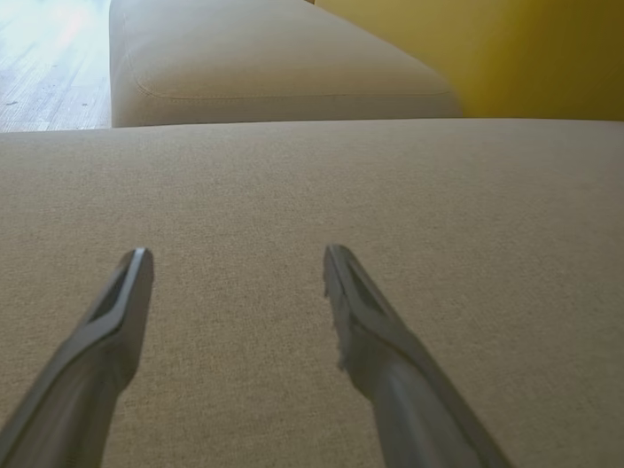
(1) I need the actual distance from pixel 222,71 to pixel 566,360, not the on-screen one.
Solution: 0.562 metres
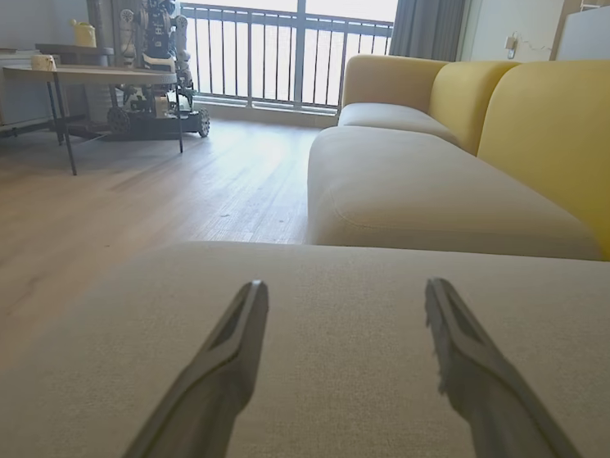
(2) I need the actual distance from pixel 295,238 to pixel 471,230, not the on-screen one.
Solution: 0.877 metres
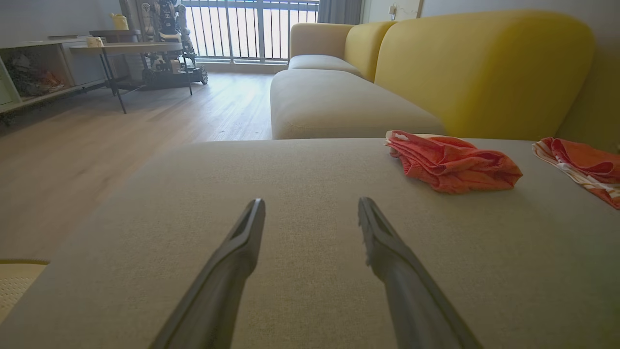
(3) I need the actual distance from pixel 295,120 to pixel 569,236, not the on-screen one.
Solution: 0.646 metres
